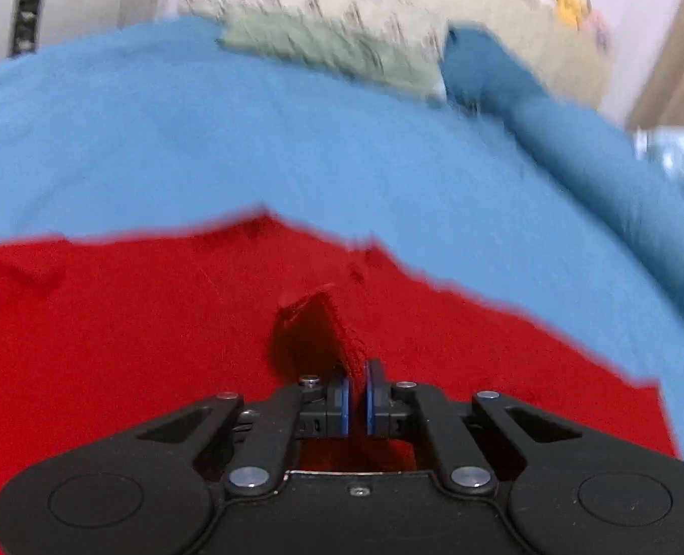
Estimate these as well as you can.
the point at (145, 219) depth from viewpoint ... 23 cm
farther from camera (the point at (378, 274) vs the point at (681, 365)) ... The point at (681, 365)
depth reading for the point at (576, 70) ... 121 cm
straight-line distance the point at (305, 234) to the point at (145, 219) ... 12 cm
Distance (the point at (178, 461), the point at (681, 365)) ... 53 cm
